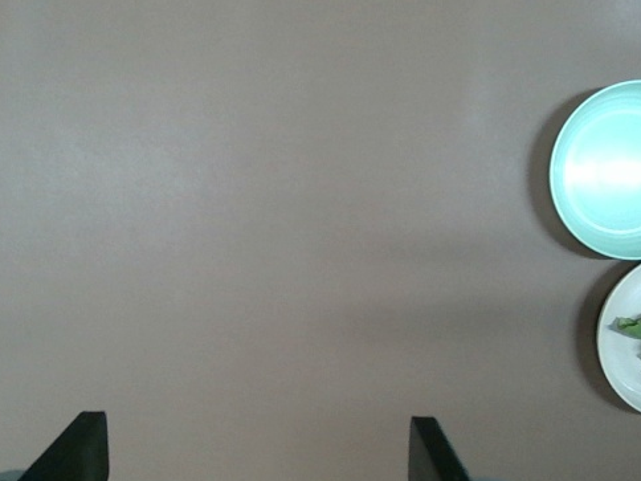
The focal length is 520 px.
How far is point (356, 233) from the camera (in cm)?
59.2
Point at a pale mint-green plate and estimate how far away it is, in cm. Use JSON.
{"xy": [629, 167], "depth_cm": 58.6}
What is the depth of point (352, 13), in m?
0.573
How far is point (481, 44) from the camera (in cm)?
57.8
